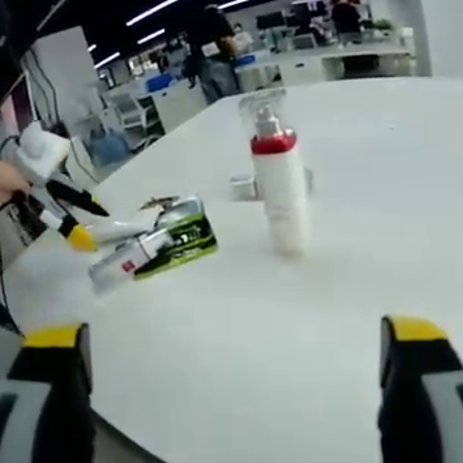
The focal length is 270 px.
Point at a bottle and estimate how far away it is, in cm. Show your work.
Pixel: (277, 154)
Edges: (256, 179), (304, 170)
Span in pixels = √((304 - 256)² + (179 - 170)²) = 49 px
True span ≈ 4.4 cm
Depth = focal length · true span / span in pixels = 270 · 4.4 / 49 = 24.2 cm
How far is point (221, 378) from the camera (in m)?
0.187
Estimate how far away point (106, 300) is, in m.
0.299
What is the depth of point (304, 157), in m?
0.471
